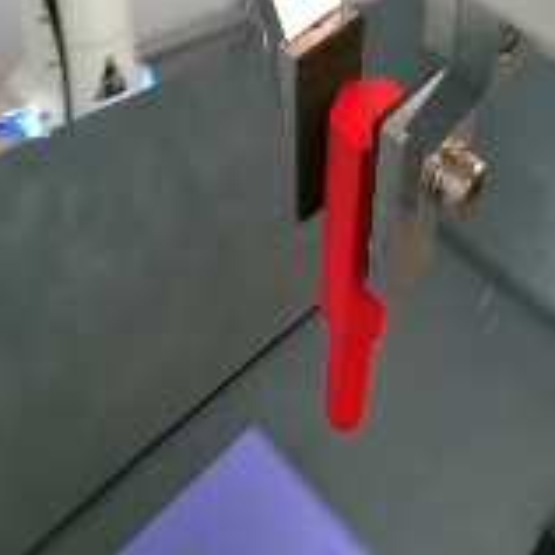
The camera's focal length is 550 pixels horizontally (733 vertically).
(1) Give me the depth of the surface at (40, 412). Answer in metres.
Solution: 0.425
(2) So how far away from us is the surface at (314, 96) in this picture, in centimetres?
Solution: 13.2
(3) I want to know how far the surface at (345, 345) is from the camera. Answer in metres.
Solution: 0.165
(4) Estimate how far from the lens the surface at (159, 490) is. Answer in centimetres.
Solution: 44.9
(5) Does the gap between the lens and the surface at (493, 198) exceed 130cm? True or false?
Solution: False
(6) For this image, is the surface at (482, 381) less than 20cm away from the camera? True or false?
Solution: False
